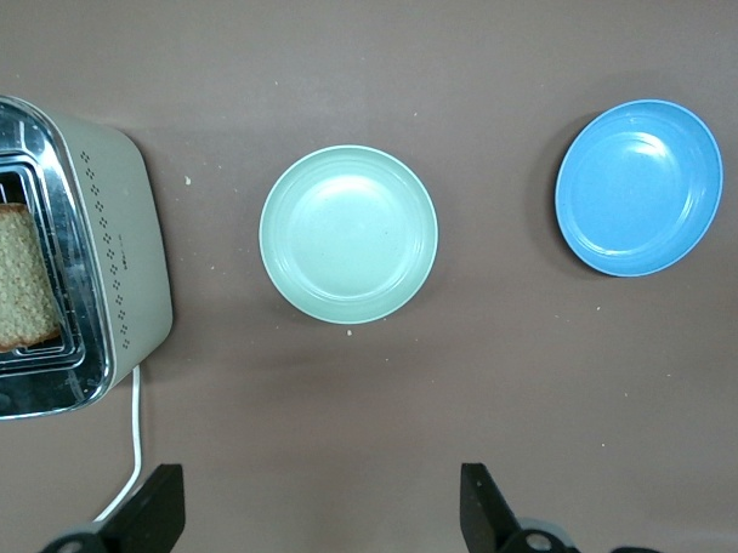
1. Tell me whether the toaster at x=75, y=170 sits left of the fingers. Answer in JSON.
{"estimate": true}
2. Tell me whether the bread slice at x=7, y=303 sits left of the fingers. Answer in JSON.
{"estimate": true}
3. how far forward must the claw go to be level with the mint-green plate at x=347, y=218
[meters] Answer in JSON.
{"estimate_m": 0.388}
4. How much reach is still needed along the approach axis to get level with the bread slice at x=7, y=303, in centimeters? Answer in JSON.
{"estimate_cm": 18.1}
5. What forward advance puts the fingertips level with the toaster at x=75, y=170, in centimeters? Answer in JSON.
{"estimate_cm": 20.7}
